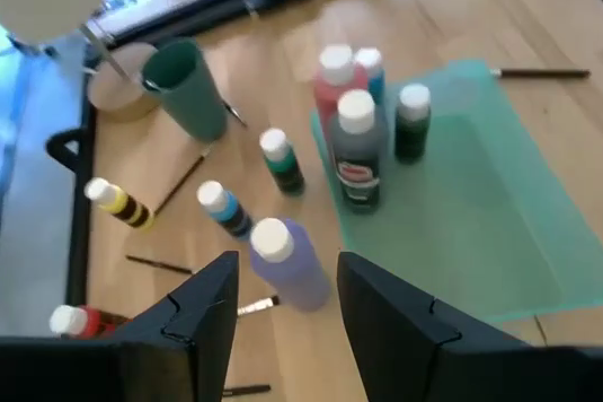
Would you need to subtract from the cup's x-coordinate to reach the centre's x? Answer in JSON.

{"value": "no"}

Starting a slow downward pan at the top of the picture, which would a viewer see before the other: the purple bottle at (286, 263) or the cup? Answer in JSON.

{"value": "the cup"}

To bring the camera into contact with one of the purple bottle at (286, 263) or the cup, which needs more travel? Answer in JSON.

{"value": "the cup"}

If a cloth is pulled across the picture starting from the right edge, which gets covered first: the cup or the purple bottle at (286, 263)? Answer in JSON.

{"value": "the purple bottle"}

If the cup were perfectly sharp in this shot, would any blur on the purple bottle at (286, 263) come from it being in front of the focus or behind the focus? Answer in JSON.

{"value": "in front of the focus"}

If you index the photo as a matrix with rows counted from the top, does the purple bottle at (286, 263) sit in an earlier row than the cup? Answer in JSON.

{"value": "no"}

